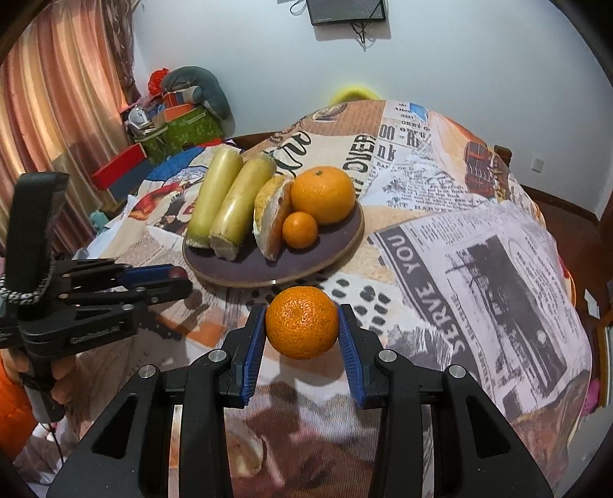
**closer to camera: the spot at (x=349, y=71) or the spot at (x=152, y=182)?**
The spot at (x=152, y=182)

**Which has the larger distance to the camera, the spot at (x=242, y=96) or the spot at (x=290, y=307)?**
The spot at (x=242, y=96)

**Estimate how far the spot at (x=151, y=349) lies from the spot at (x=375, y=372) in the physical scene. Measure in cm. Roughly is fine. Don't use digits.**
Nineteen centimetres

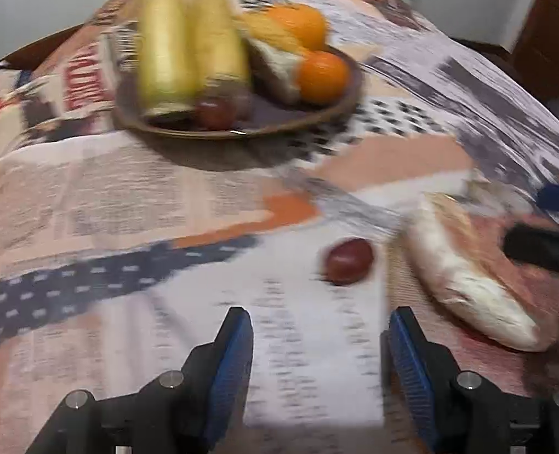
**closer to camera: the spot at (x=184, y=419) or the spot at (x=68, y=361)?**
The spot at (x=184, y=419)

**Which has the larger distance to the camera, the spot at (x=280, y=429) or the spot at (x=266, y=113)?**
The spot at (x=266, y=113)

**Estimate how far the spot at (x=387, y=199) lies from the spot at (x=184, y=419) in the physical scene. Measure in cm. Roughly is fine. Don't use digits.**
Fifteen centimetres

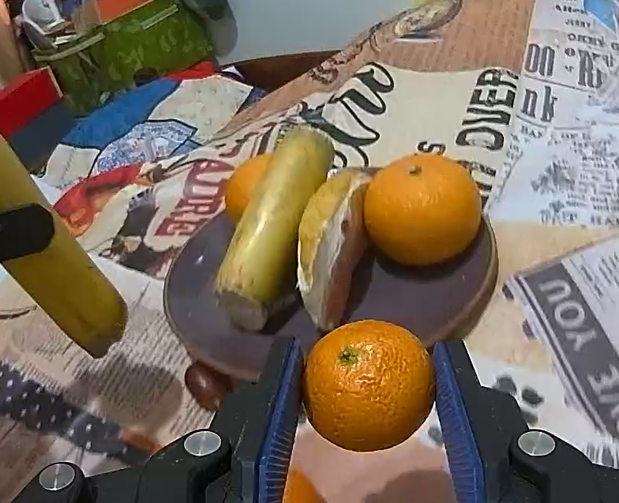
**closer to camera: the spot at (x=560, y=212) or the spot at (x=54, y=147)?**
The spot at (x=560, y=212)

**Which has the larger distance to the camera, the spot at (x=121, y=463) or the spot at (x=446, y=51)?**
The spot at (x=446, y=51)

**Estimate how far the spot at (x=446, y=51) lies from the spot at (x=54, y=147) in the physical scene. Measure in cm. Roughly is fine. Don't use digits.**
Ninety-seven centimetres

